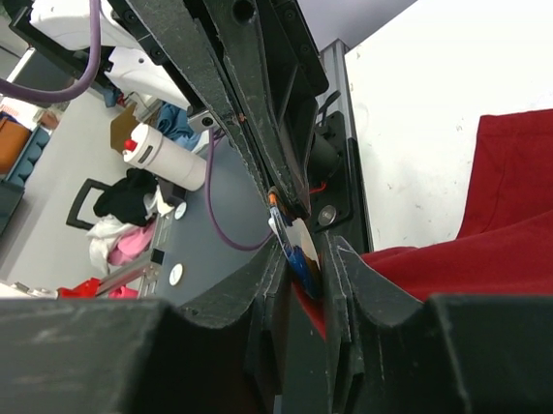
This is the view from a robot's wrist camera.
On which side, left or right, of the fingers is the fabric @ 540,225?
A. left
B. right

B. right

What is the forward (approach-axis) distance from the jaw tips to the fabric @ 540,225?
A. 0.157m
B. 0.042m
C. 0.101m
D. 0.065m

C. 0.101m

